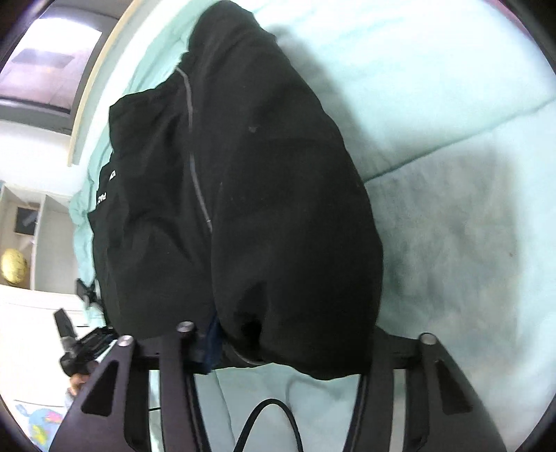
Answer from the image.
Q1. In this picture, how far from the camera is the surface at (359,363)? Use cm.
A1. Estimated at 6.3 cm.

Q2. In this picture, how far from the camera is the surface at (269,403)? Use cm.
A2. Estimated at 13.3 cm.

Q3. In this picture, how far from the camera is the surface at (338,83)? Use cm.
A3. Estimated at 11.8 cm.

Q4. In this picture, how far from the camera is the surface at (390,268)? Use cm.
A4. Estimated at 9.6 cm.

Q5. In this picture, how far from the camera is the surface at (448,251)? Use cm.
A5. Estimated at 7.8 cm.

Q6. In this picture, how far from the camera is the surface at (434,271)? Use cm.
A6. Estimated at 8.2 cm.

